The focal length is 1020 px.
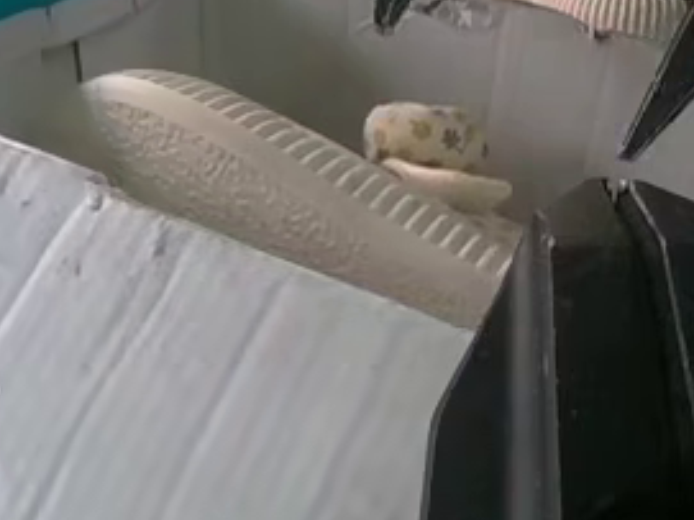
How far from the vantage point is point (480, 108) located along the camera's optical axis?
0.268m

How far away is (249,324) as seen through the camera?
0.518 feet

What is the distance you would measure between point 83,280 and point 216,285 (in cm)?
2.1

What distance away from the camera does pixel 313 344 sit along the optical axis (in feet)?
0.507

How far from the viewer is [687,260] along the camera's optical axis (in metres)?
0.070

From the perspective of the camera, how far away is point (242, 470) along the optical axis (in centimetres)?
15.0

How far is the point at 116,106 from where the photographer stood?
243 mm

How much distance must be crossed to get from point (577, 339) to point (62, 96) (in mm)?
217

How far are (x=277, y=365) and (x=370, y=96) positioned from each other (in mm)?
148

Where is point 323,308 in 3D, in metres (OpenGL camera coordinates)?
(-0.003, -0.007, -0.157)

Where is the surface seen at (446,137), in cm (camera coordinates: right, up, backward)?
(2.4, 3.0, -24.9)

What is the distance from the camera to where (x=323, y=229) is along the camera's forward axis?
0.713ft

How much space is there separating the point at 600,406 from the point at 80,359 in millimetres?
114

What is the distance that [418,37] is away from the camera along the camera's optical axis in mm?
269

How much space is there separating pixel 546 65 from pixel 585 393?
0.201 m

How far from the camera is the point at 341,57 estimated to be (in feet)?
0.939

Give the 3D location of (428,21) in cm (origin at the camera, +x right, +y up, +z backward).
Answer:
(2.1, 6.3, -26.5)
